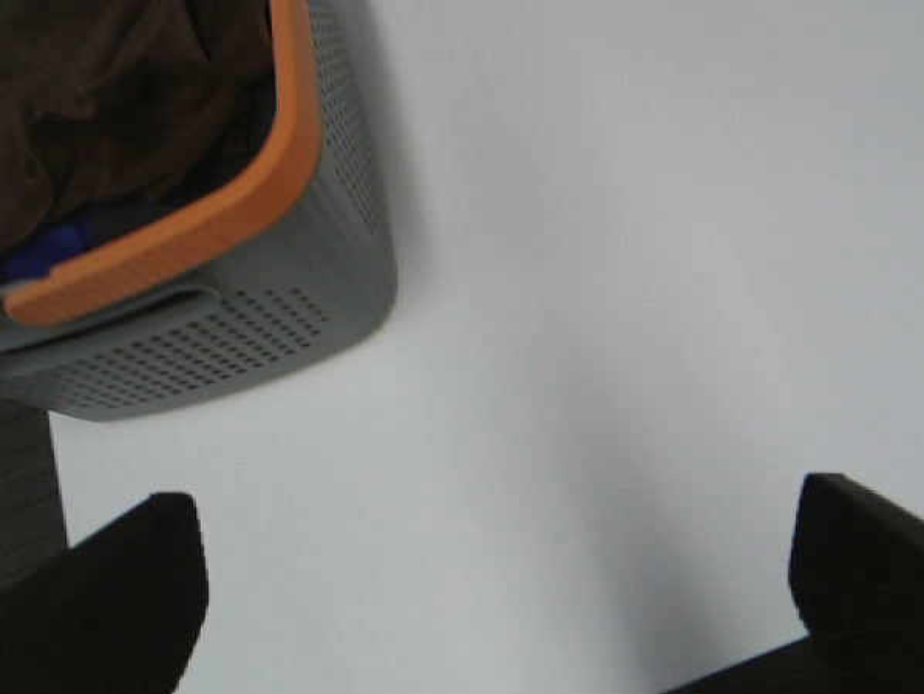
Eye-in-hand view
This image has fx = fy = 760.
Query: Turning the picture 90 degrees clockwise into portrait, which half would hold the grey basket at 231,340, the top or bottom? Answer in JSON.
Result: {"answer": "top"}
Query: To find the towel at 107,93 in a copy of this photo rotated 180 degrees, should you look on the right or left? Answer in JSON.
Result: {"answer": "right"}
